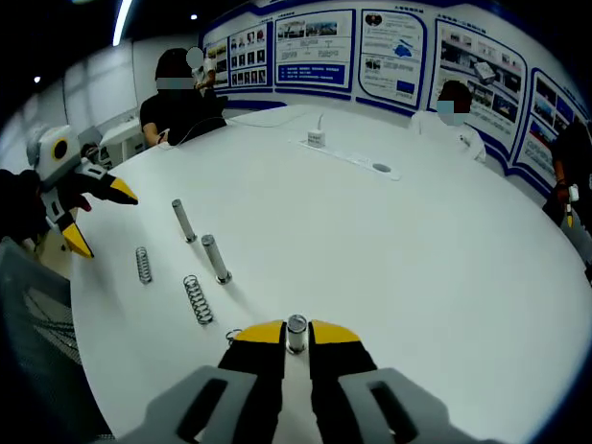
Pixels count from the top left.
Operator: Answer this for the image: pixel (212,278) closer to the camera than pixel (245,321)?
Robot: no
Operator: What depth would a depth sensor at the camera report for pixel (316,342)? In centimetres, please.
Robot: 8.5 centimeters
Operator: Pixel (375,292) closer than pixel (389,359)?
Robot: no
Operator: So how far away from us is pixel (157,350) in this picture? In centimetres, please.
Robot: 12.4 centimeters
